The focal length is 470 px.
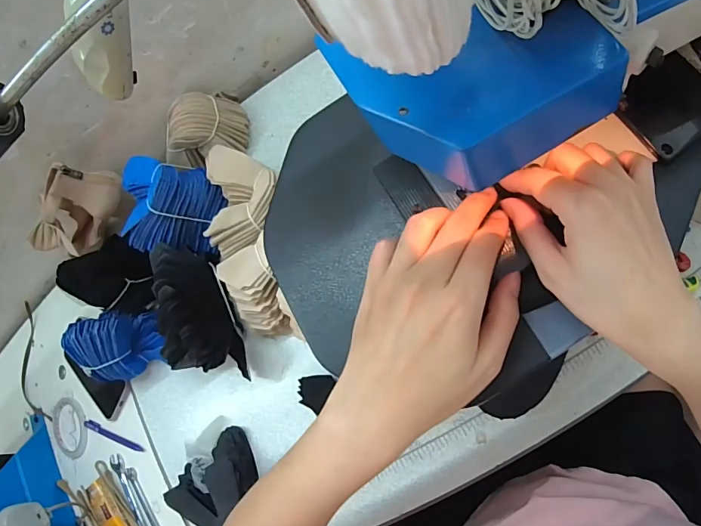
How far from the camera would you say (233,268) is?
0.43 m

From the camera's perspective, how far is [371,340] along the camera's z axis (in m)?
0.24

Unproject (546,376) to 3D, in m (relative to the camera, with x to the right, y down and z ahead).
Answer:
(0.169, 0.100, 0.370)

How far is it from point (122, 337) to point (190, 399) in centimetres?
11.2

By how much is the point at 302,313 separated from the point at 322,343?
2.4cm

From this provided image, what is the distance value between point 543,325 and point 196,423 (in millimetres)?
437

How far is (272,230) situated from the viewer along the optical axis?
1.042 ft

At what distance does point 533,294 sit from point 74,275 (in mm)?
538

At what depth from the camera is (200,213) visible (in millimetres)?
515

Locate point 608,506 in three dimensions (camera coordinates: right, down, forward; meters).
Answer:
(0.238, 0.232, 0.345)

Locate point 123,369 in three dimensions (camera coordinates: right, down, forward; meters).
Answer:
(-0.279, 0.123, 0.505)

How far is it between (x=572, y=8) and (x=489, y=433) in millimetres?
366

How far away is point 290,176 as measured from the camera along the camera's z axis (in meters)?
0.32

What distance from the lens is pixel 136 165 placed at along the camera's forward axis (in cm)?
50.7

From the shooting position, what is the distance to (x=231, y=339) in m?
0.47

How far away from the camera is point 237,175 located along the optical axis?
48.1cm

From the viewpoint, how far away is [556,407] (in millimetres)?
386

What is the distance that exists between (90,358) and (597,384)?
0.56m
